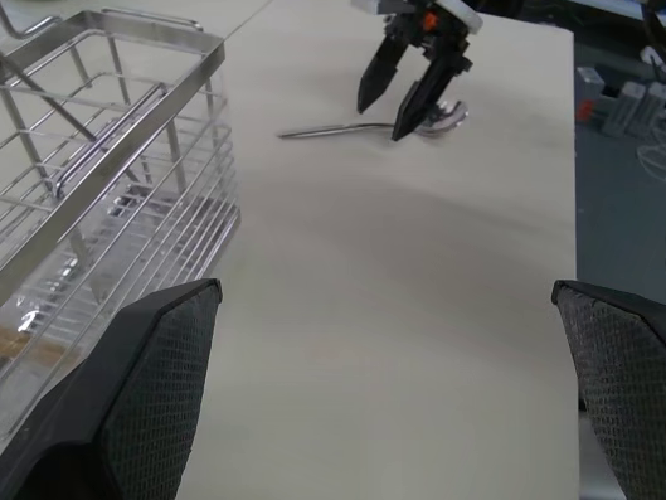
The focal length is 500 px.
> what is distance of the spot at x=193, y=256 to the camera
Roughly 31.2 cm.
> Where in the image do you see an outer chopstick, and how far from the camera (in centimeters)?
Not in frame.
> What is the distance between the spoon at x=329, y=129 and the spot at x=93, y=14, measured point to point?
Roughly 21.5 cm.
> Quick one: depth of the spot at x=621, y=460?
Roughly 7.7 cm.
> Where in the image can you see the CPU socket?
No CPU socket in view.
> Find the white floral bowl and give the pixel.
White floral bowl not found.
